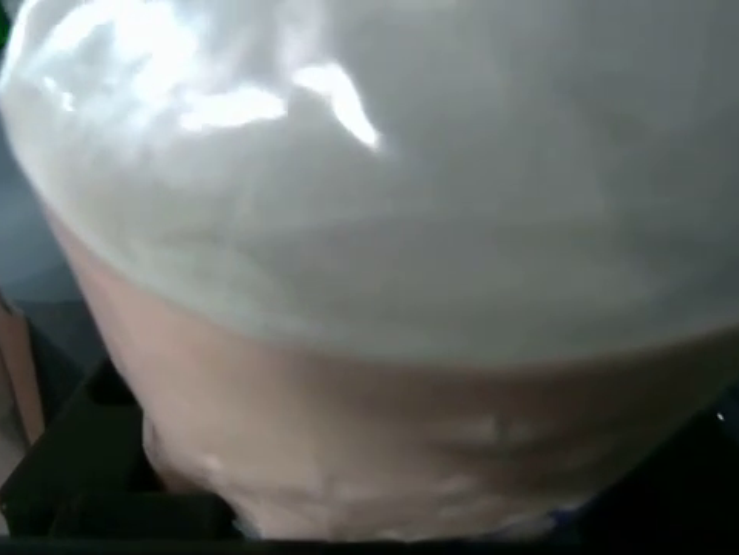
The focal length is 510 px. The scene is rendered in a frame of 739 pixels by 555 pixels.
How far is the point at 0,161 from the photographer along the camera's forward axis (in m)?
0.28

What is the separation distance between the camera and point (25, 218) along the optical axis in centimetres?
25.7

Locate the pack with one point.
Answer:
(417, 232)

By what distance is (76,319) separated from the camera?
0.733 feet

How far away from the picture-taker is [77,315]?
22.5cm

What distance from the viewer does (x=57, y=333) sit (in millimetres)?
219

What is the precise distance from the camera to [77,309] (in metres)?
0.23
